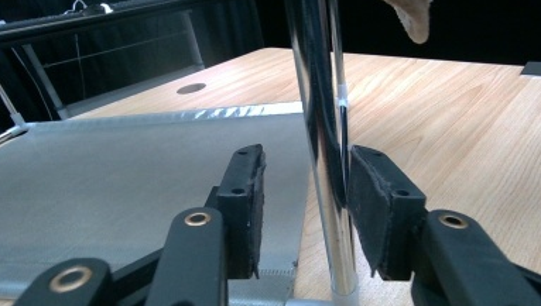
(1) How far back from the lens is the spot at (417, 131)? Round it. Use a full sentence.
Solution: In camera coordinates, the spot at (417, 131) has a depth of 29 centimetres.
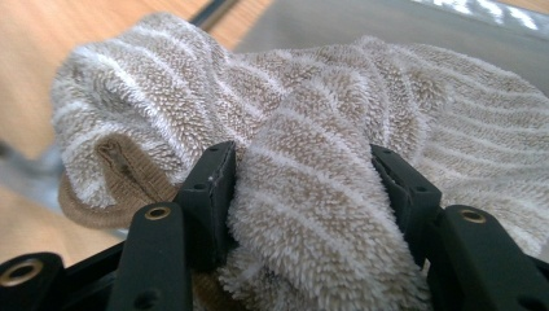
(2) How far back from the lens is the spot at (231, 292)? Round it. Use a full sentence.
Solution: In camera coordinates, the spot at (231, 292) has a depth of 7 centimetres.
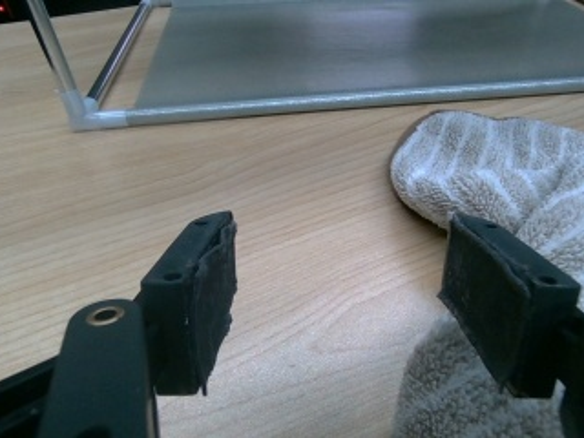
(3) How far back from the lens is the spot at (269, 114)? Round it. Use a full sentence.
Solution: In camera coordinates, the spot at (269, 114) has a depth of 27 centimetres.
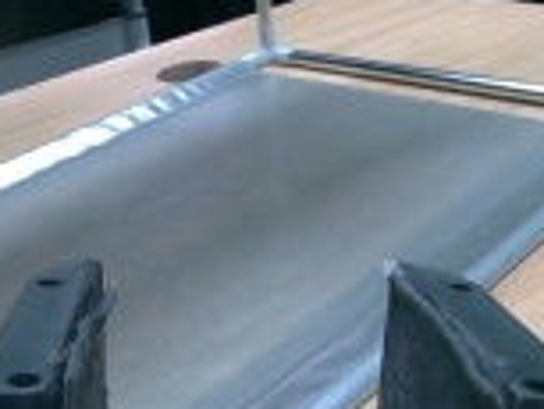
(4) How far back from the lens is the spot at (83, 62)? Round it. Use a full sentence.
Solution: In camera coordinates, the spot at (83, 62) has a depth of 185 centimetres.
